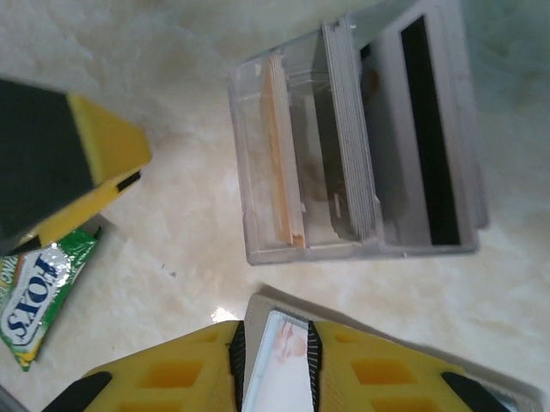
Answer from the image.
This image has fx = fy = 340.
Say which is more distant from the camera: the spot at pixel x=100, y=240 or the spot at pixel x=409, y=62. Answer: the spot at pixel x=100, y=240
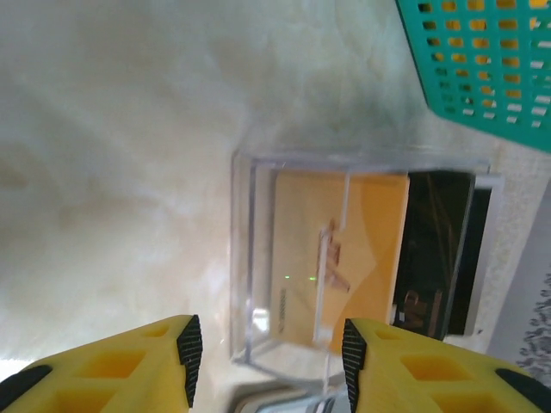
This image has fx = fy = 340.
Say which is more distant from the camera: the spot at pixel x=442, y=27 or the spot at pixel x=68, y=293. Answer: the spot at pixel x=442, y=27
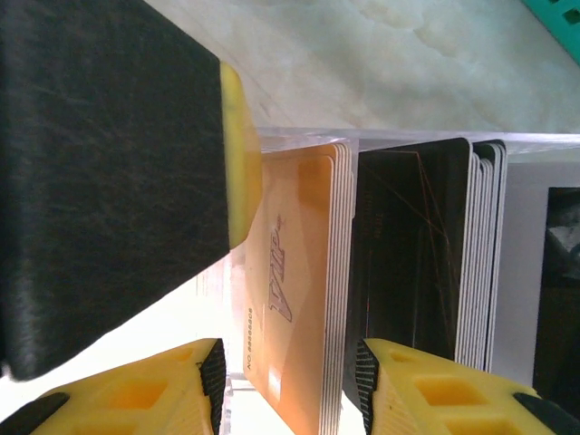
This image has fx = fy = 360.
Say which is more distant from the camera: the spot at pixel x=410, y=343 or the spot at pixel x=259, y=77. Answer: the spot at pixel x=259, y=77
